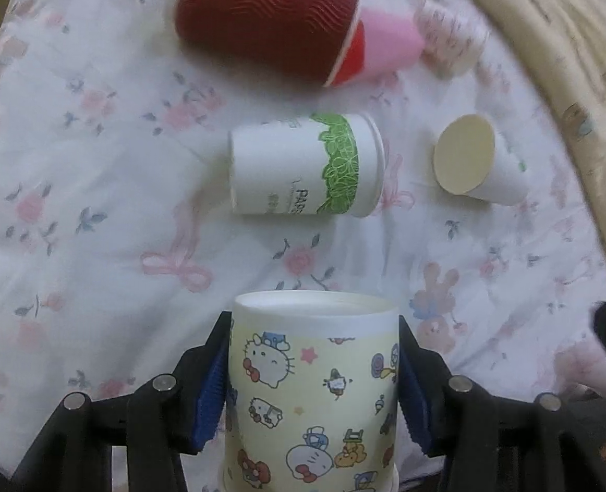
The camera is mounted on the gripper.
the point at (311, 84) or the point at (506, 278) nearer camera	the point at (311, 84)
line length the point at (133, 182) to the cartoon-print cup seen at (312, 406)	18.0 cm
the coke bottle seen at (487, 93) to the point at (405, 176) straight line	no coke bottle in this image
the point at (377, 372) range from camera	8.1 cm
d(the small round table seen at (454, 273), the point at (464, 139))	not in the image
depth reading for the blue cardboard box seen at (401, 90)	not in this picture
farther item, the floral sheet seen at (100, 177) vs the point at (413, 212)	the point at (413, 212)
